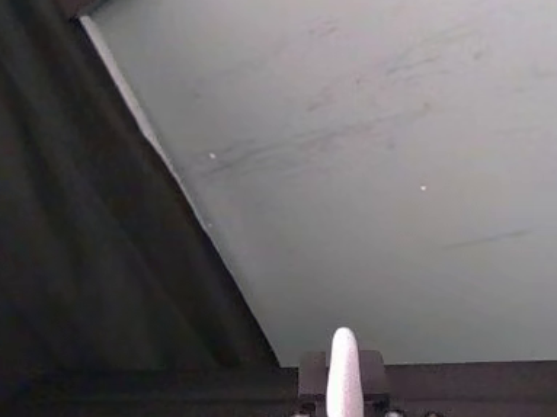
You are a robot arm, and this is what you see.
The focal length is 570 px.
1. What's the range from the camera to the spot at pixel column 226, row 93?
around 85.0 cm
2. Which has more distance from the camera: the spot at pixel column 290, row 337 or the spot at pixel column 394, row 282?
the spot at pixel column 290, row 337
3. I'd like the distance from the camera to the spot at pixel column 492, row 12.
around 59.9 cm
